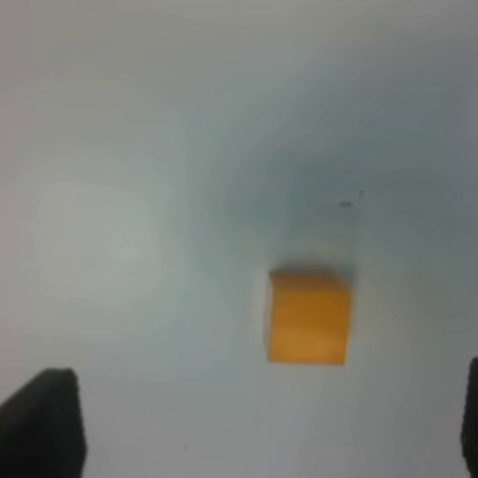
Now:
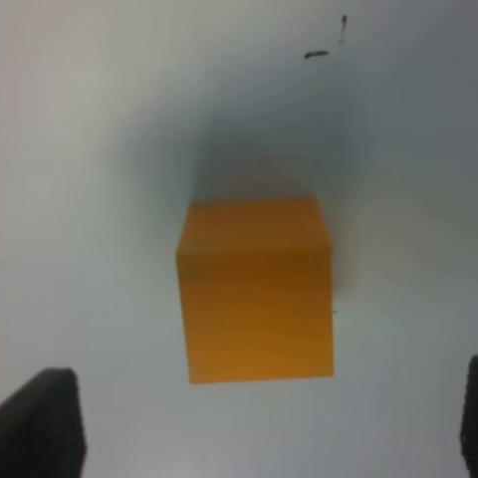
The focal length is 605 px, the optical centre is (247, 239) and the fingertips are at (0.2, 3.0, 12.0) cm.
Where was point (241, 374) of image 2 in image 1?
[295, 358]
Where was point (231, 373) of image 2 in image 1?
[290, 357]
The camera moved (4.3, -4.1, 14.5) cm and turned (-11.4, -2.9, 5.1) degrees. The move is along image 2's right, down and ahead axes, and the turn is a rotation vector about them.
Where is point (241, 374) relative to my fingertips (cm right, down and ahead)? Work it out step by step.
Same point in image 1: (295, 358)
Lens distortion: small
Corrected for the turn = (295, 358) rotated by (11.4, 2.9, -5.1) degrees = (330, 231)
Parallax in y = 231 - 374 = -143 px
Pixels from centre = 231 - 239 = -8 px
Depth = (focal length * move down - pixels from centre * move ahead) / parallax = (605 * (-4.1) - (-8) * 14.5) / (-143) = (-2480.5 - (-116)) / (-143) = -2364.5 / (-143) = 16.5 cm
Right of the camera = (x - centre x) * depth / focal length = (241 - 247) * 16.5 / 605 = -0.2 cm
Down from the camera = (y - centre y) * depth / focal length = (374 - 239) * 16.5 / 605 = 3.7 cm
Offset = (right, down, depth) - fingertips = (-0.2, 3.7, 16.5) - (0.2, 3.0, 12.0) = (-0.4, 0.7, 4.5) cm
If I closed now, would that point be between the fingertips? no
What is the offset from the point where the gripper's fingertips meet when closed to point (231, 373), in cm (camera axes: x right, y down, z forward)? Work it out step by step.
Same point in image 1: (290, 357)
Lens distortion: small
Corrected for the turn = (290, 357) rotated by (11.4, 2.9, -5.1) degrees = (325, 230)
Parallax in y = 230 - 373 = -143 px
Pixels from centre = 230 - 239 = -9 px
Depth = (focal length * move down - pixels from centre * move ahead) / parallax = (605 * (-4.1) - (-9) * 14.5) / (-143) = (-2480.5 - (-130.5)) / (-143) = -2350 / (-143) = 16.4 cm
Right of the camera = (x - centre x) * depth / focal length = (231 - 247) * 16.4 / 605 = -0.4 cm
Down from the camera = (y - centre y) * depth / focal length = (373 - 239) * 16.4 / 605 = 3.6 cm
Offset = (right, down, depth) - fingertips = (-0.4, 3.6, 16.4) - (0.2, 3.0, 12.0) = (-0.6, 0.6, 4.4) cm
If I closed now, would that point be between the fingertips? no
